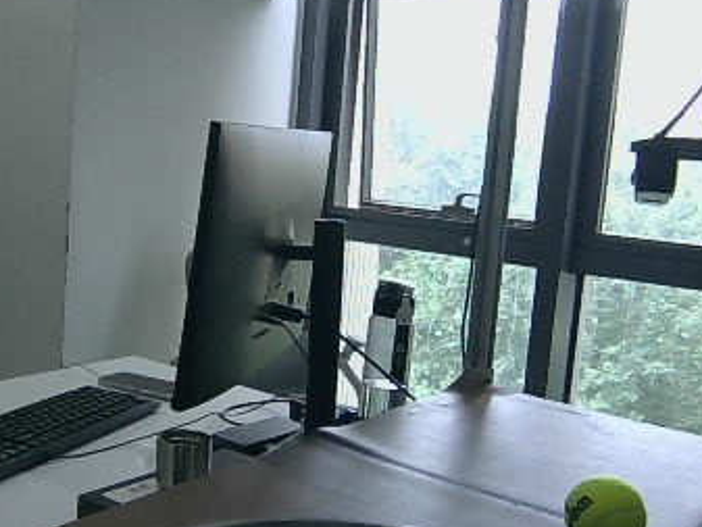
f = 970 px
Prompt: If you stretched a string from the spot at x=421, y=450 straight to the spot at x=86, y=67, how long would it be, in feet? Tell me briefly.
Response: Just about 5.4 feet.

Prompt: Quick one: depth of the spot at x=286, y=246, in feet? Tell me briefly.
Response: Roughly 4.2 feet.

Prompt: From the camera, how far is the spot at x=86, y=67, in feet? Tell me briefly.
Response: The depth is 7.8 feet.

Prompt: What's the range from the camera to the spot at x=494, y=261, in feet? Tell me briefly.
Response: 4.5 feet.

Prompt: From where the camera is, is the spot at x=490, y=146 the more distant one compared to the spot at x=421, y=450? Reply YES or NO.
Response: YES

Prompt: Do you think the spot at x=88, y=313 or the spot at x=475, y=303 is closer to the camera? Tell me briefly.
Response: The spot at x=475, y=303 is in front.

